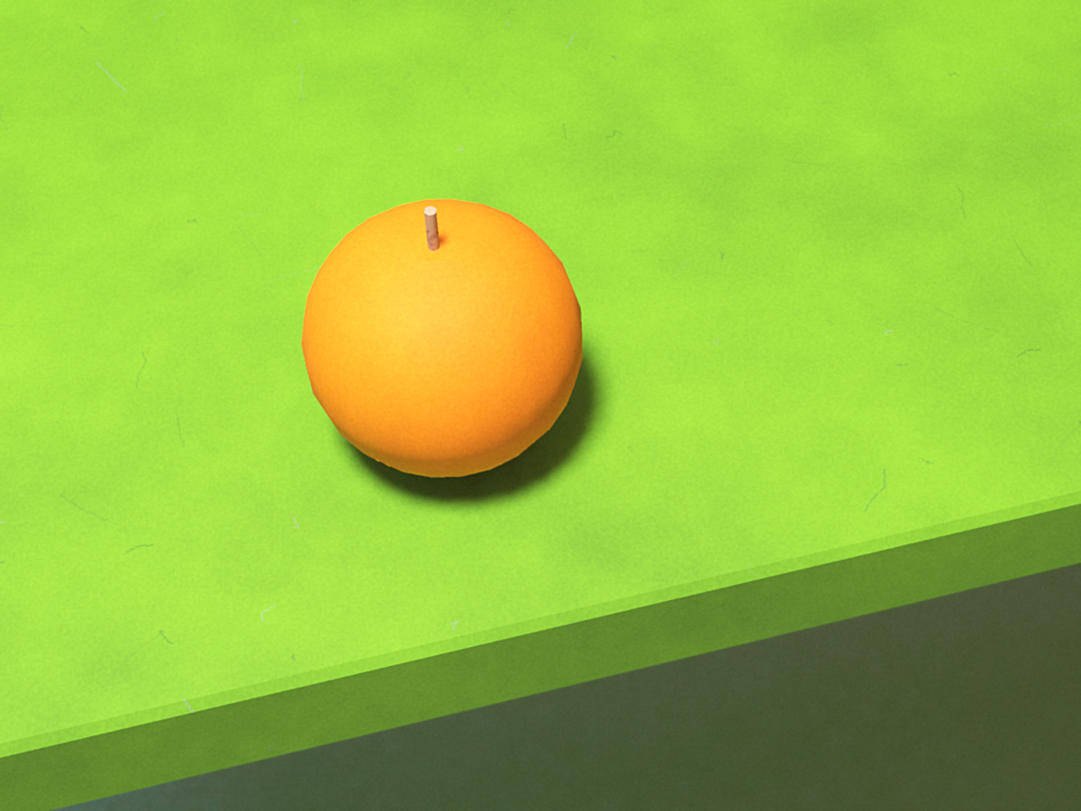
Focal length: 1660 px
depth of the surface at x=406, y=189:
43.3cm
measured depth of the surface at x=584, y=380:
39.0cm
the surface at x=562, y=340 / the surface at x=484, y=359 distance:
2.0cm
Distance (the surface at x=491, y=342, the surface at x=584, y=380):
6.0cm
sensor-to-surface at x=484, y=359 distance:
33.4cm
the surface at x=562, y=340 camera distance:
34.6cm
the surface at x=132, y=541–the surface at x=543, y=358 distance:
10.1cm
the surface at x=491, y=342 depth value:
33.5cm
